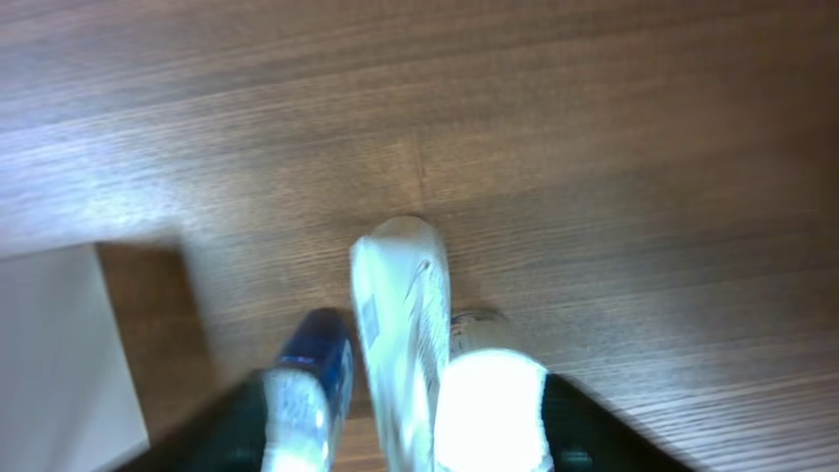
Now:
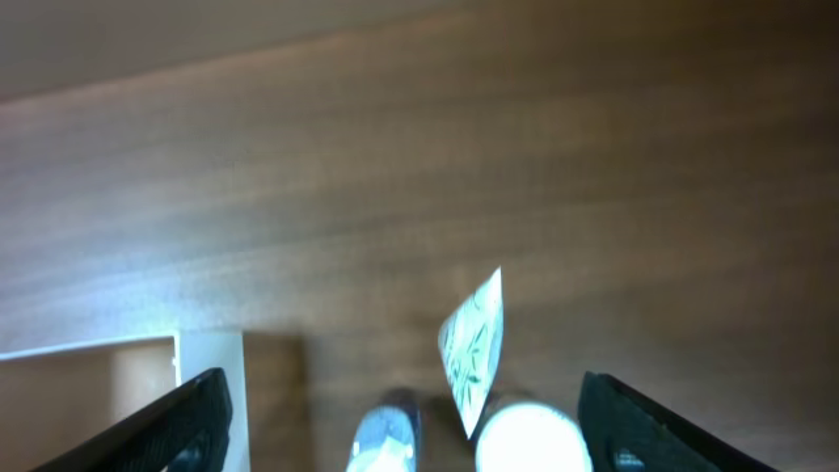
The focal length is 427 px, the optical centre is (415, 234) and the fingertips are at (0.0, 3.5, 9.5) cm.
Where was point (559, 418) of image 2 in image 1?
[525, 362]
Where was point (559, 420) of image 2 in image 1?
[525, 364]
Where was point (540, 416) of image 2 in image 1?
[508, 363]
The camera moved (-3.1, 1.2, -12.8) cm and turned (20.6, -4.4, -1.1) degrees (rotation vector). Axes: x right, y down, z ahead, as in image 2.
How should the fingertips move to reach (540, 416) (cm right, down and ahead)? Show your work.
Same point in image 1: (508, 363)
Lens distortion: small
Corrected for the turn = (508, 363) rotated by (-20.6, 4.4, 1.1) degrees = (562, 569)
Disparity in y = 569 - 416 = 153 px
Pixels from centre = 569 - 234 = 335 px
Depth = (focal length * move down - pixels from centre * move ahead) / disparity = (427 * 1.2 - 335 * (-12.8)) / 153 = (512.4 - (-4288)) / 153 = 4800.4 / 153 = 31.4 cm
Right of the camera ~ 9.3 cm
Down from the camera ~ 13.5 cm
From the fingertips = (right, down, depth) - fingertips = (9.3, 13.5, 31.4) - (0.0, 3.5, 9.5) = (9.3, 10.0, 21.9) cm
Between the fingers? no
